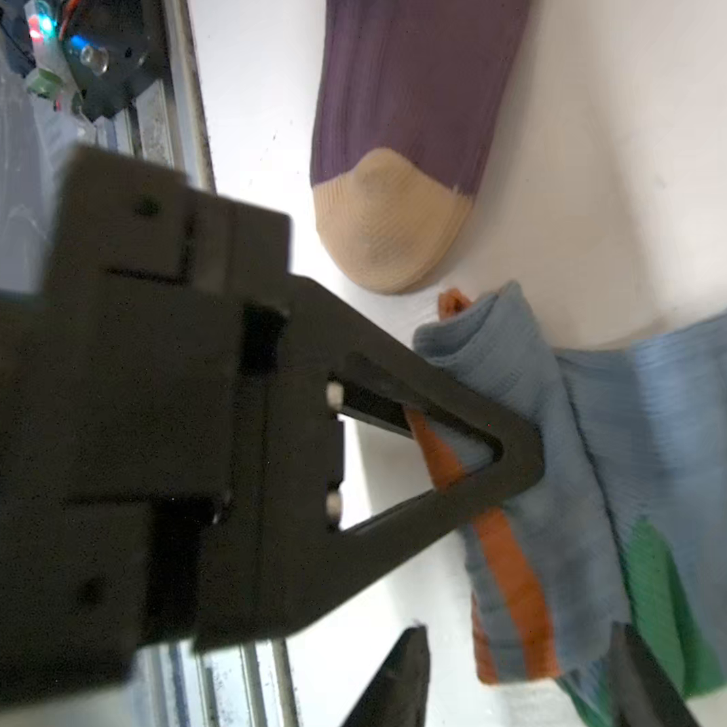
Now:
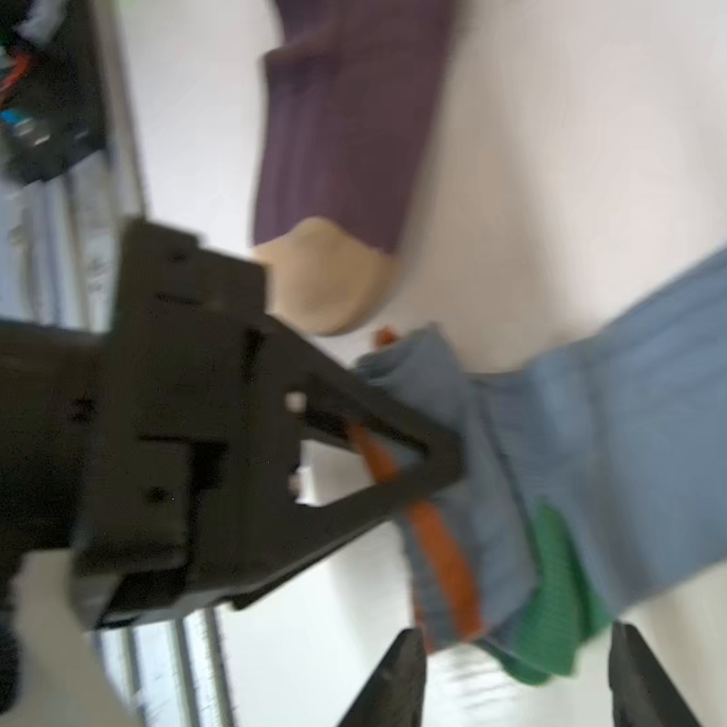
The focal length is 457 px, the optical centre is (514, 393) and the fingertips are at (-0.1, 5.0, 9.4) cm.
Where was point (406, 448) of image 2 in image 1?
[476, 443]
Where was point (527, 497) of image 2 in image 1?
[622, 514]
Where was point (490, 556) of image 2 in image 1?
[571, 583]
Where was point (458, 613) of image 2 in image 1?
[528, 647]
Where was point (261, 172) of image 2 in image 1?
[323, 94]
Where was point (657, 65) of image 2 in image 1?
out of view
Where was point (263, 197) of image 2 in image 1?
[325, 125]
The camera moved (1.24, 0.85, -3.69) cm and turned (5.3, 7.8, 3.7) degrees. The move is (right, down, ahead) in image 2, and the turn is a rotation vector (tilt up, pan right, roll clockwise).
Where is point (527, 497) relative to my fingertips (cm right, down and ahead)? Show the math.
In image 1: (622, 514)
Lens distortion: small
Without the rotation = (622, 514) rotated by (-5.3, -7.8, -3.7) degrees = (569, 552)
Disparity in y = 552 − 497 = 55 px
Pixels from centre = 552 − 393 = 159 px
Depth = (focal length × move down − pixels from centre × move ahead) ÷ disparity = (457 × 0.85 − 159 × (-3.69)) ÷ 55 = (388.45 − (-586.71)) ÷ 55 = 975.16 ÷ 55 = 17.7 cm
Right of the camera ≈ 0.5 cm
Down from the camera ≈ 3.8 cm
Offset = (right, down, depth) − fingertips = (0.5, 3.8, 17.7) − (-0.1, 5.0, 9.4) = (0.6, -1.2, 8.3) cm
Between the fingers? no
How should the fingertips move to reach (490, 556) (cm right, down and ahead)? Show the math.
In image 1: (571, 583)
Lens distortion: small
Without the rotation = (571, 583) rotated by (-5.3, -7.8, -3.7) degrees = (524, 630)
Disparity in y = 630 − 556 = 74 px
Pixels from centre = 630 − 393 = 237 px
Depth = (focal length × move down − pixels from centre × move ahead) ÷ disparity = (457 × 0.85 − 237 × (-3.69)) ÷ 74 = (388.45 − (-874.53)) ÷ 74 = 1262.98 ÷ 74 = 17.1 cm
Right of the camera ≈ -0.9 cm
Down from the camera ≈ 5.7 cm
Offset = (right, down, depth) − fingertips = (-0.9, 5.7, 17.1) − (-0.1, 5.0, 9.4) = (-0.8, 0.7, 7.7) cm
Between the fingers? no
